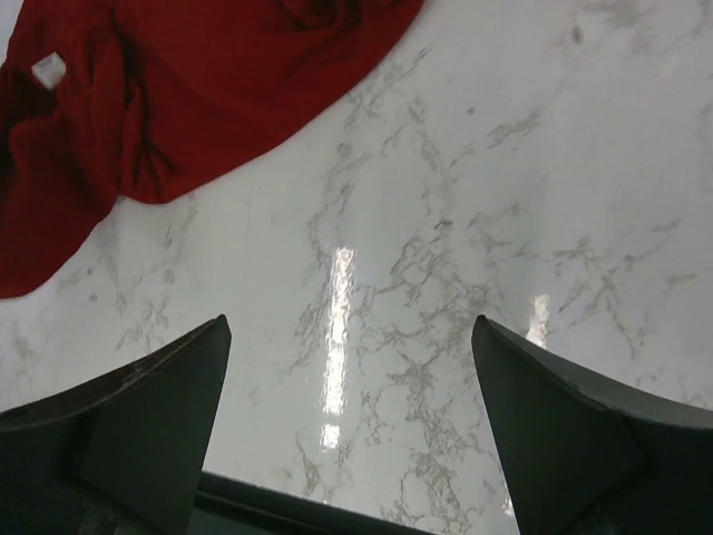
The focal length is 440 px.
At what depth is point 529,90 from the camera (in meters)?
0.295

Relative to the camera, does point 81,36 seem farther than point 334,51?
Yes

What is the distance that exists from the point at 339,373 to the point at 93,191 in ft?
0.931

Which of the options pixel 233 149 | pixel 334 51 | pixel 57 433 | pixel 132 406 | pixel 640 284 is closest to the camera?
pixel 57 433

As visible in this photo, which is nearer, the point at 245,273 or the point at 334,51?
the point at 334,51

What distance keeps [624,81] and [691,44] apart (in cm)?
4.0

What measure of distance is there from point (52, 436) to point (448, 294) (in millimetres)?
274

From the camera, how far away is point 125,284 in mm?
406

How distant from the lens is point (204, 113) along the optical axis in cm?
36.3

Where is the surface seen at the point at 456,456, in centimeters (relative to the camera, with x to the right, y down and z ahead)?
(7.4, 13.6, 31.4)

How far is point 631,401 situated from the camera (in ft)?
0.255

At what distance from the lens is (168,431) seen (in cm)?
10.2

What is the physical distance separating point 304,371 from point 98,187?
253 millimetres

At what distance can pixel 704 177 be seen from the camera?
0.265 m

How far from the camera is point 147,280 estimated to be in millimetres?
397

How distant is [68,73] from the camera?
0.392m

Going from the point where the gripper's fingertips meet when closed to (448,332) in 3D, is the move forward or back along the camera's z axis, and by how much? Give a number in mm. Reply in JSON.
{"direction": "forward", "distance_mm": 165}

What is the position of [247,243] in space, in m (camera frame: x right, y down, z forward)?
(-0.089, -0.021, 0.364)

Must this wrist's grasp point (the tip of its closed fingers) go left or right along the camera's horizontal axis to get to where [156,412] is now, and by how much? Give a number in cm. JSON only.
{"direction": "left", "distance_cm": 4.2}

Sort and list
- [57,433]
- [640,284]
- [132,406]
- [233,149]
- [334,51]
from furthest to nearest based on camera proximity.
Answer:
[233,149]
[334,51]
[640,284]
[132,406]
[57,433]

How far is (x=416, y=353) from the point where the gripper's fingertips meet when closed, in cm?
18.4

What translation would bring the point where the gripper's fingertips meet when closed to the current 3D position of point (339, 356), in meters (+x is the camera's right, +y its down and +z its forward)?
(-0.010, 0.047, 0.191)

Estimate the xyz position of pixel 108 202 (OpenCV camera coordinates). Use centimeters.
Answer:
(-23.0, -6.2, 40.4)

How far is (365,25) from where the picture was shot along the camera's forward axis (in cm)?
31.5

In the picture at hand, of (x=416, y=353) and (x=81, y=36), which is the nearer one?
(x=416, y=353)

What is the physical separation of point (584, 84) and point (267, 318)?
0.938 ft

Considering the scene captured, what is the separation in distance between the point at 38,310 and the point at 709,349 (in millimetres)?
571
